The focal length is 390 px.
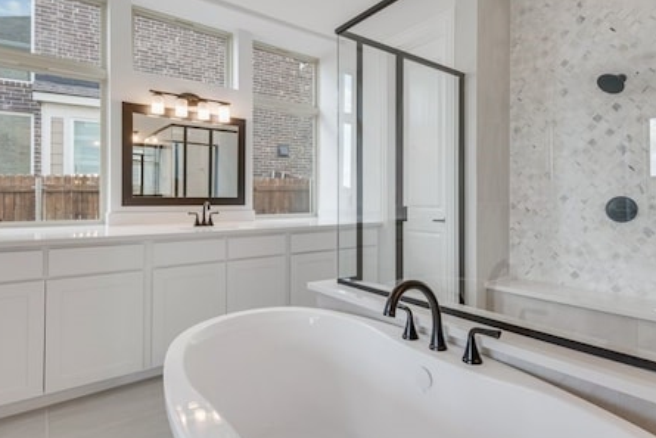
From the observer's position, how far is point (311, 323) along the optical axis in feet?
5.86

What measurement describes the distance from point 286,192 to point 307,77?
1.25 meters

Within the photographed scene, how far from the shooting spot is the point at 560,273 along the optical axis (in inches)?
93.9

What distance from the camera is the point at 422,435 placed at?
1373 mm

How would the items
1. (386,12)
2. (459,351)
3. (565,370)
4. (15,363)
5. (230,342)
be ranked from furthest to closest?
1. (386,12)
2. (15,363)
3. (230,342)
4. (459,351)
5. (565,370)

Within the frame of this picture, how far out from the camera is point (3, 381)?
1950 millimetres

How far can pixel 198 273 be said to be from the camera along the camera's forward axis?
257 cm

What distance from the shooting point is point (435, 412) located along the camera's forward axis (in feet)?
4.39

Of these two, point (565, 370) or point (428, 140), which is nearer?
point (565, 370)

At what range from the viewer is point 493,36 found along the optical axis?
248 cm

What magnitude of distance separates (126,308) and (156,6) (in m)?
2.28

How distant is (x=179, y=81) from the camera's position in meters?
3.15

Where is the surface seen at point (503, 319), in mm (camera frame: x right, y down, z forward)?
(662, 375, 1469)

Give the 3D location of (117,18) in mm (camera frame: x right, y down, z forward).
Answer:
(-1555, -1485, 2838)

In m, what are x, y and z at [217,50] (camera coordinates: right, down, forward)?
(-0.99, -1.51, 3.43)

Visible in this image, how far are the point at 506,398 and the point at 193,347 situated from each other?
1.07 m

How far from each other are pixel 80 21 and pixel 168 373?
2.82 m

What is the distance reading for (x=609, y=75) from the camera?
2.19 meters

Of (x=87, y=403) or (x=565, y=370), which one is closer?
(x=565, y=370)

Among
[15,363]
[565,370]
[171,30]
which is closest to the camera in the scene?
[565,370]

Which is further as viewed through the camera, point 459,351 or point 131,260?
point 131,260

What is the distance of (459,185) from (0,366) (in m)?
2.70

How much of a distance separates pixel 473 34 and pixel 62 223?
10.1 ft
